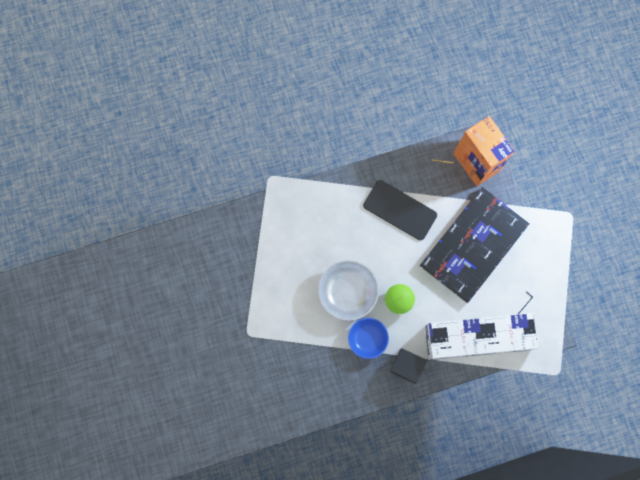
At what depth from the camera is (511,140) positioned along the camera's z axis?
277.2cm

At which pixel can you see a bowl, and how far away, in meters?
(348, 290), 2.074 meters

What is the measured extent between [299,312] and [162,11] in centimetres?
120.4

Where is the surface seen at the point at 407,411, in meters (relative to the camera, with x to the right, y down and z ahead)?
(0.239, 0.469, 2.633)

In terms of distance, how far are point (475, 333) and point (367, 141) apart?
0.929 metres

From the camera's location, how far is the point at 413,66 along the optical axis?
2.809 metres

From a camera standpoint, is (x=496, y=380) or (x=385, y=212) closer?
(x=385, y=212)

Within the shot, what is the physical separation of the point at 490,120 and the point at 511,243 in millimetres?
280

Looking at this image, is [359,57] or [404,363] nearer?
[404,363]

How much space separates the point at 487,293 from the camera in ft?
6.819

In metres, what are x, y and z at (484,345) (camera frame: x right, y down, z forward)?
(0.340, 0.218, 1.988)

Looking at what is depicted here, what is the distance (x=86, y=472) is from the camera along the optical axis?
200.8 cm

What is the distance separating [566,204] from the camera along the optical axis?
2739mm

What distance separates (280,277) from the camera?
2.082 metres

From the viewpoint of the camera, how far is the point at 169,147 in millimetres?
2761

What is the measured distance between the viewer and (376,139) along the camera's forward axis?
2.769 m

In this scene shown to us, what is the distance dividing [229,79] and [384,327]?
3.534 feet

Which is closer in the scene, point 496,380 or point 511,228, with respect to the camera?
point 511,228
